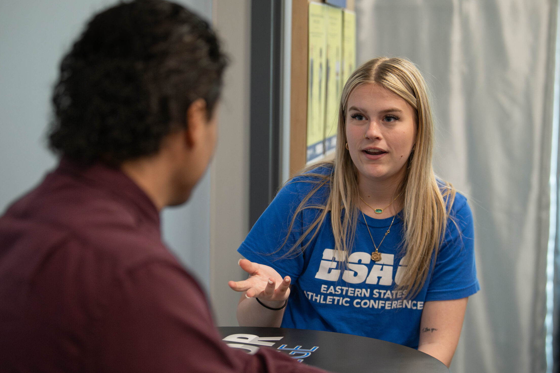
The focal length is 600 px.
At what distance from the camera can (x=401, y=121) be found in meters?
1.68

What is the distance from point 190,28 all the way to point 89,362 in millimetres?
369

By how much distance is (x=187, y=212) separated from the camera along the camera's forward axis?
2230 mm

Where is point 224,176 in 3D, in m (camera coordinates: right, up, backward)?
(-0.22, 0.04, -2.39)

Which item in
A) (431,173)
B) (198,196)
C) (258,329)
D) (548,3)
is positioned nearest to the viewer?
(258,329)

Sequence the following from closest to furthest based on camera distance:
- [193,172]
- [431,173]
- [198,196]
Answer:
[193,172]
[431,173]
[198,196]

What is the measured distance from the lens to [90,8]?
155cm

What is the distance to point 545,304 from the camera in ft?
10.0

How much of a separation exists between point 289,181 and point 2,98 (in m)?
0.88

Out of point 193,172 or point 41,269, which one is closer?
point 41,269

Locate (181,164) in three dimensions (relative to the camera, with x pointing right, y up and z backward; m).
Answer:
(-0.11, 0.02, -0.69)

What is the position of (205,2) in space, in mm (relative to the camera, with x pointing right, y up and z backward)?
(-288, 708, -2317)

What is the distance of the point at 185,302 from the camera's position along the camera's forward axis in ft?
1.89

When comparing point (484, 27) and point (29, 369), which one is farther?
point (484, 27)

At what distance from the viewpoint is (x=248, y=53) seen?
91.5 inches

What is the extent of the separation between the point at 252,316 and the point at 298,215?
0.33 meters

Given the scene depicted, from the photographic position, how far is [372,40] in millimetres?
3092

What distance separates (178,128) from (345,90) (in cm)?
118

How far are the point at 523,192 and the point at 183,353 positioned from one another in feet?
9.17

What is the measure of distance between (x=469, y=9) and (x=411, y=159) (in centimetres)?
156

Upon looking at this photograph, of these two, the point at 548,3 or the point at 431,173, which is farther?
the point at 548,3

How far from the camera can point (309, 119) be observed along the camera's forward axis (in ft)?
8.20

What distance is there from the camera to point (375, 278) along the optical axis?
1.66 meters
